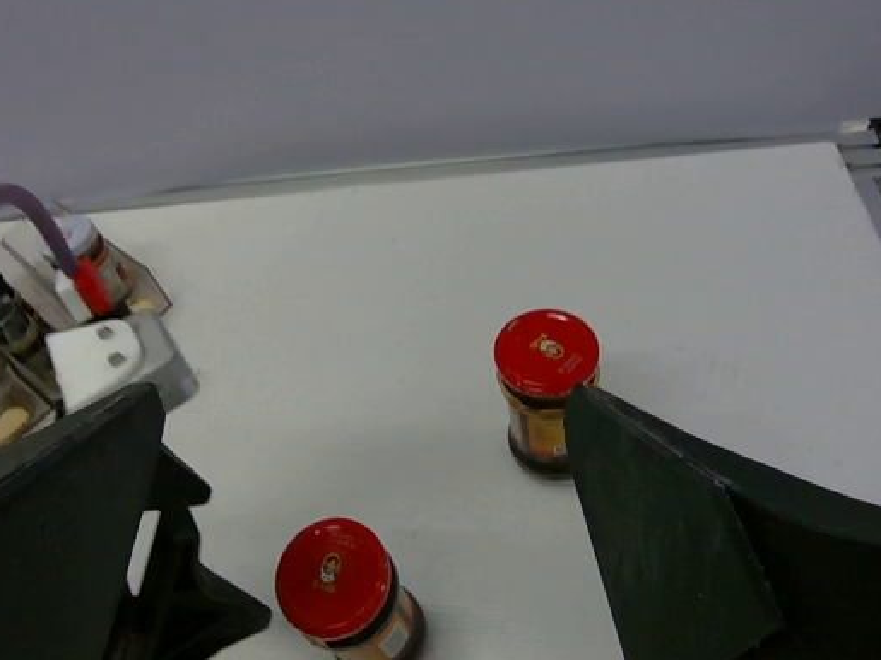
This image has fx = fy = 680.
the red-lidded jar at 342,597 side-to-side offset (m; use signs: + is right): -0.009
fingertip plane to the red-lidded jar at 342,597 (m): 0.035
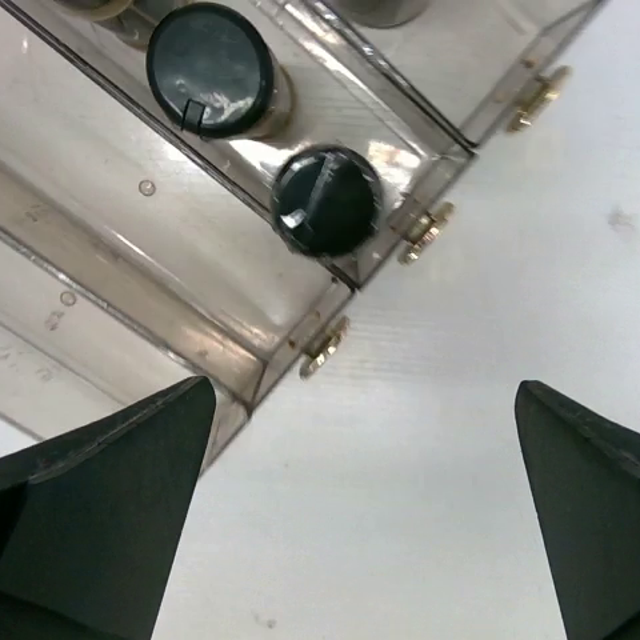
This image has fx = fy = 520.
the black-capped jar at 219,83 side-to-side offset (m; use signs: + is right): -0.049
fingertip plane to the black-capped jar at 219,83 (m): 0.087
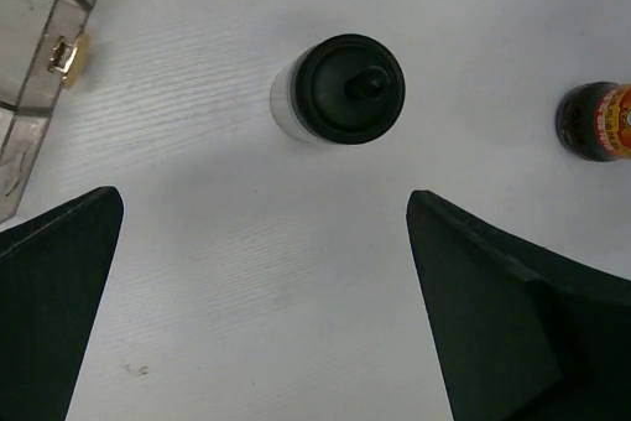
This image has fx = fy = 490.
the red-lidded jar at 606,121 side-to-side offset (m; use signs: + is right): 0.243
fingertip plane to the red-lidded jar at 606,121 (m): 0.155
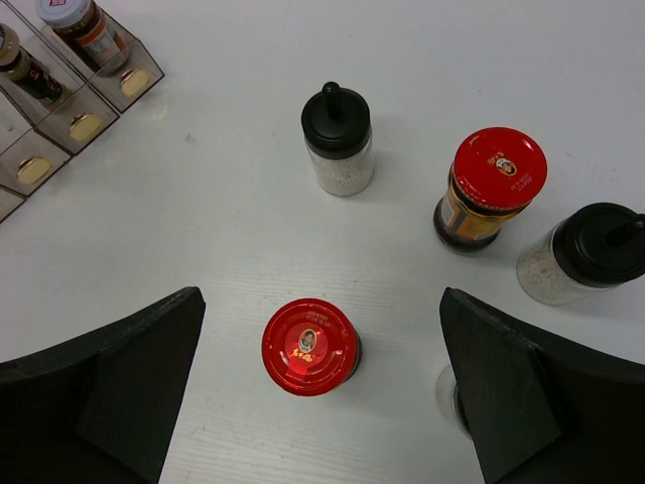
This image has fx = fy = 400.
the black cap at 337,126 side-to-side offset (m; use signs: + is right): 0.014
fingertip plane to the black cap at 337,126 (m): 0.217
